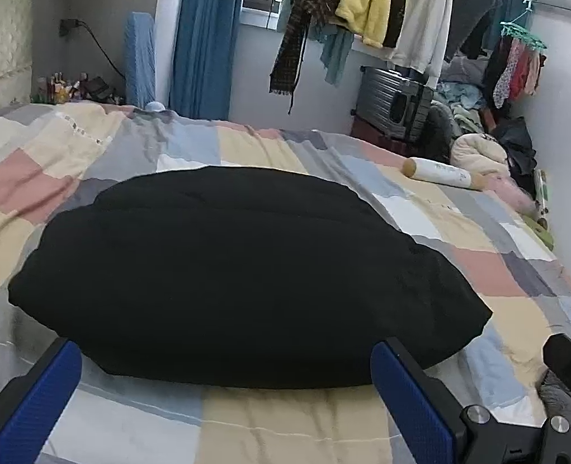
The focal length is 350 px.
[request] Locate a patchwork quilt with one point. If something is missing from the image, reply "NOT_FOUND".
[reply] (285, 437)
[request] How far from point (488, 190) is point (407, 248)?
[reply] 1.086 meters.
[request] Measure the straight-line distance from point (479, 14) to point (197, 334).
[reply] 1.944 meters.
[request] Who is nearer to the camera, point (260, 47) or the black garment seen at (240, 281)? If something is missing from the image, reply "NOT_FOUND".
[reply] The black garment seen at (240, 281).
